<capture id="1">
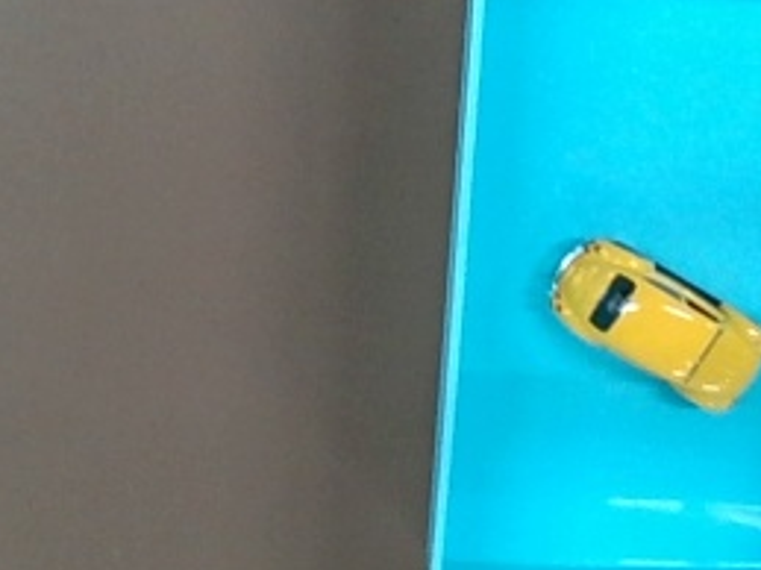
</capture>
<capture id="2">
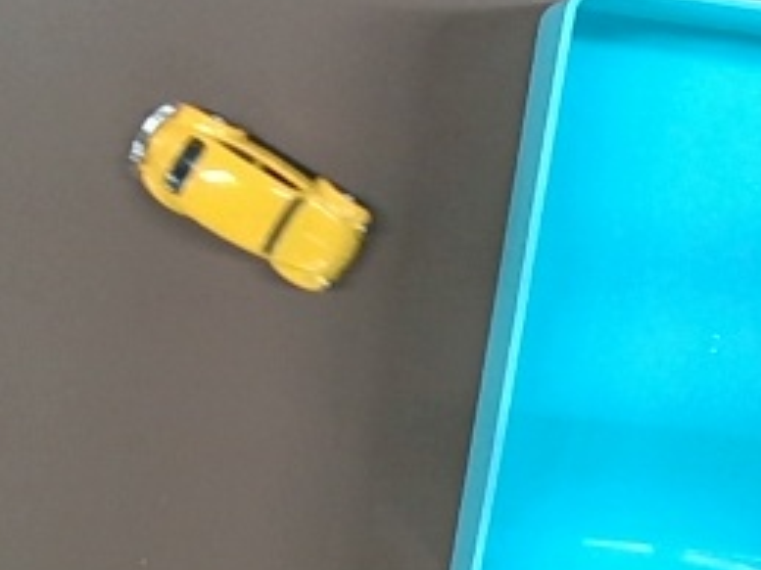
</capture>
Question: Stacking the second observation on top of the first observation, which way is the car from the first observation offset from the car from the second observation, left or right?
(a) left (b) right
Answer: (b)

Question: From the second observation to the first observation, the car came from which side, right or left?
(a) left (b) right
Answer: (a)

